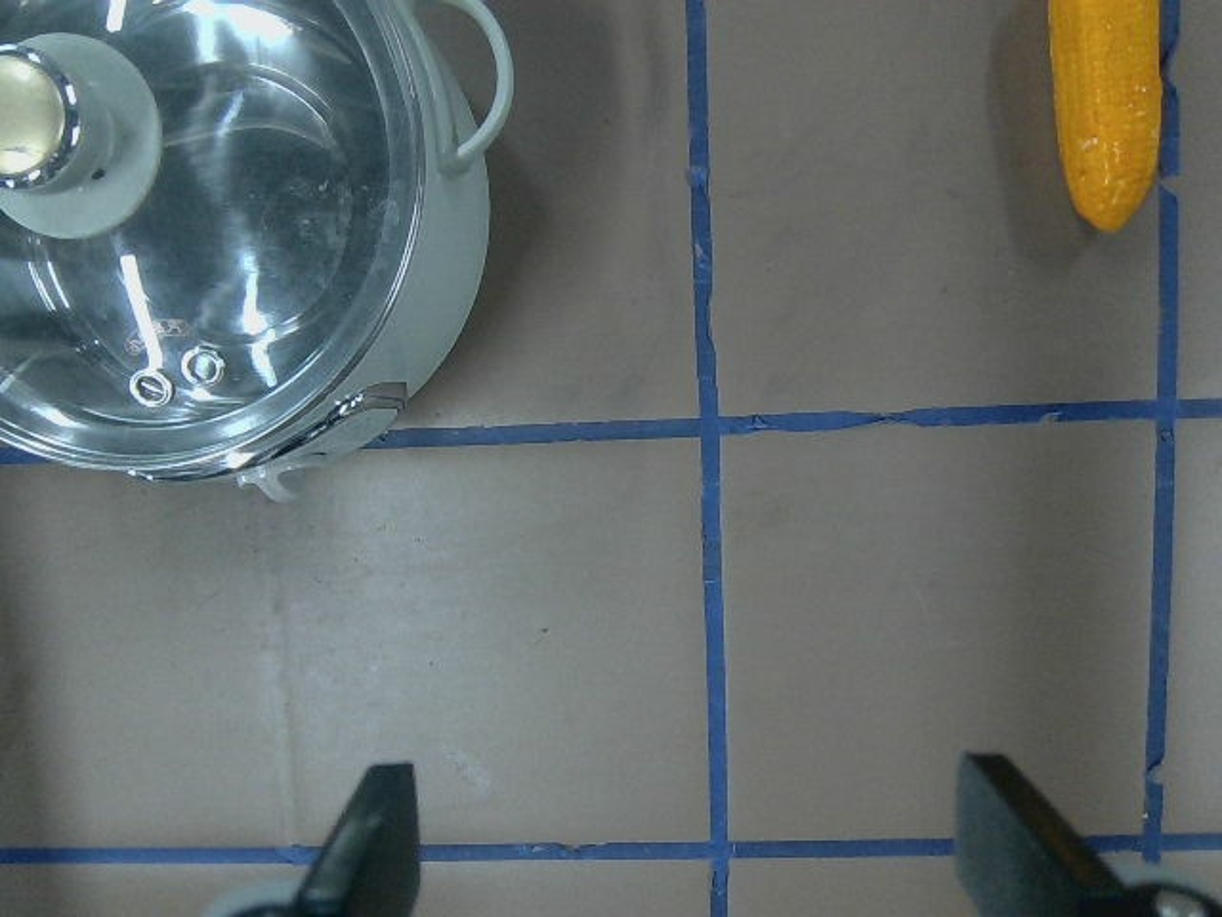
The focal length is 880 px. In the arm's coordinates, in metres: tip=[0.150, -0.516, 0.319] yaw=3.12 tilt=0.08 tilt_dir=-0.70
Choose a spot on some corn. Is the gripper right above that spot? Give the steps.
Corn: pixel (1104, 39)
Spot straight below the gripper: (676, 540)
Error right in the picture ≈ 0.199 m
Error up in the picture ≈ 0.236 m
Picture right, in the arm's axes = (cos(yaw), sin(yaw)) = (cos(3.12), sin(3.12)) = (-1.000, 0.022)
Picture up, in the arm's axes = (-sin(yaw), cos(yaw)) = (-0.022, -1.000)
Move = error right · picture right + error up · picture up = 0.199 · (-1.000, 0.022) + 0.236 · (-0.022, -1.000) = (-0.204, -0.232) m
Goal = tip + move = (0.150, -0.516) + (-0.204, -0.232) = (-0.054, -0.748) m
Length of the move = √((-0.204)² + (-0.232)²) = 0.309 m
Lined up (within 0.02 m)? 0.309 ≥ 0.02, so no
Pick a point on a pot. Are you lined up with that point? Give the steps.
Pot: pixel (243, 182)
Spot straight below the gripper: (676, 540)
Error right in the picture ≈ -0.173 m
Error up in the picture ≈ 0.164 m
Picture right, in the arm's axes = (cos(yaw), sin(yaw)) = (cos(3.12), sin(3.12)) = (-1.000, 0.022)
Picture up, in the arm's axes = (-sin(yaw), cos(yaw)) = (-0.022, -1.000)
Move = error right · picture right + error up · picture up = -0.173 · (-1.000, 0.022) + 0.164 · (-0.022, -1.000) = (0.169, -0.168) m
Goal = tip + move = (0.150, -0.516) + (0.169, -0.168) = (0.319, -0.684) m
Length of the move = √(0.169² + (-0.168)²) = 0.238 m
Lined up (within 0.02 m)? 0.238 ≥ 0.02, so no
